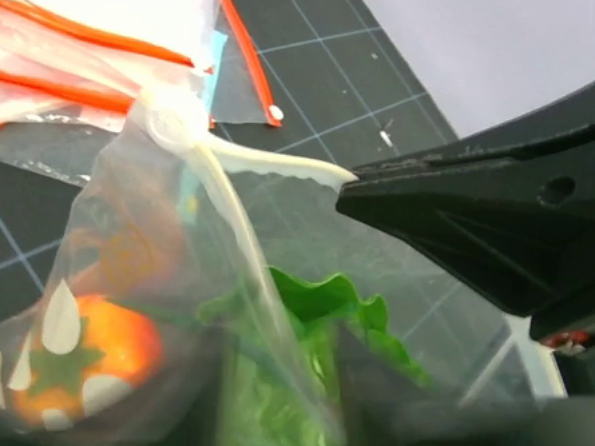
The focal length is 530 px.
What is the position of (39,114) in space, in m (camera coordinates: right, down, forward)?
(-0.189, -0.079, 0.386)

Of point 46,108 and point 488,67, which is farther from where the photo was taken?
point 488,67

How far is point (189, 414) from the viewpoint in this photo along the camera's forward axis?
8.9cm

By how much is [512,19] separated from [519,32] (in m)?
0.02

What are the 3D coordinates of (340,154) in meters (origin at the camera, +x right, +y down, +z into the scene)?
(0.045, -0.072, 0.563)

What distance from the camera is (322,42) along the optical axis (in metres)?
0.64

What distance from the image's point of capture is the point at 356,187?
188 millimetres

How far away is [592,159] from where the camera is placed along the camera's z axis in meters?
0.13

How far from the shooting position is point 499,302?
185 mm

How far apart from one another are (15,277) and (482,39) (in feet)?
2.06

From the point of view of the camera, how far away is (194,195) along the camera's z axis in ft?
0.50

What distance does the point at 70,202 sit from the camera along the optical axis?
14.75 inches

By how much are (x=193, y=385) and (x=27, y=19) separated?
40.9 cm

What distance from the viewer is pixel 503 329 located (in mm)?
589

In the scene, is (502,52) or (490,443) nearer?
(490,443)

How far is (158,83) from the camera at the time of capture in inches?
17.51

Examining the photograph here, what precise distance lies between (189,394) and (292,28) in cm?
58.3

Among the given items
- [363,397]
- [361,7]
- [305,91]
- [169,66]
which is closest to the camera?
[363,397]

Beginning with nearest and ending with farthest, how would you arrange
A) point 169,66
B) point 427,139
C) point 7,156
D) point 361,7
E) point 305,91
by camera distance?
point 7,156, point 169,66, point 305,91, point 427,139, point 361,7

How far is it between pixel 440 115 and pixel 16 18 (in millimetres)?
509

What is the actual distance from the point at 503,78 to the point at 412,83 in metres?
0.12

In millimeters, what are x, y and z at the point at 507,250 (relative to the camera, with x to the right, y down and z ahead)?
(68, 9, 171)

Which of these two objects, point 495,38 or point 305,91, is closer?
point 305,91
